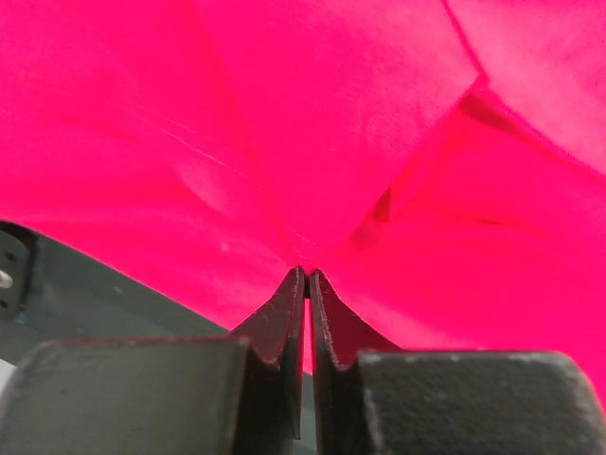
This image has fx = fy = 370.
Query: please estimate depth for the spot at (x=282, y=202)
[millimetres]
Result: around 166mm
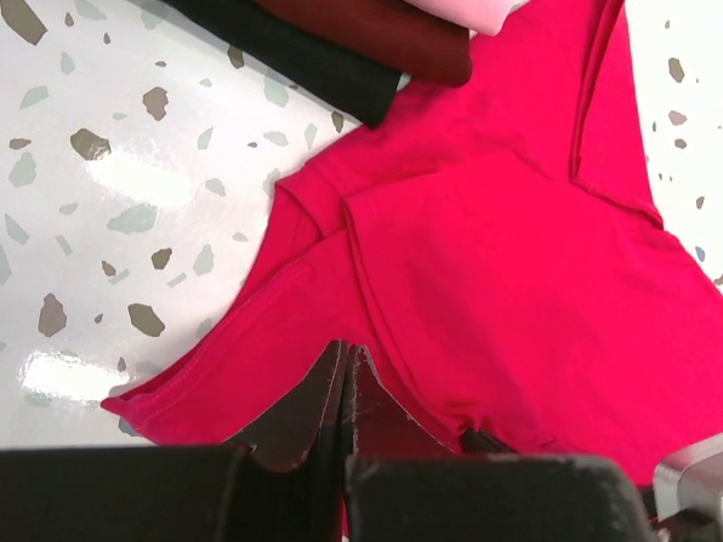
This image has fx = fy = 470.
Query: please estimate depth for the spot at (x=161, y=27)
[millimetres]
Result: around 247mm
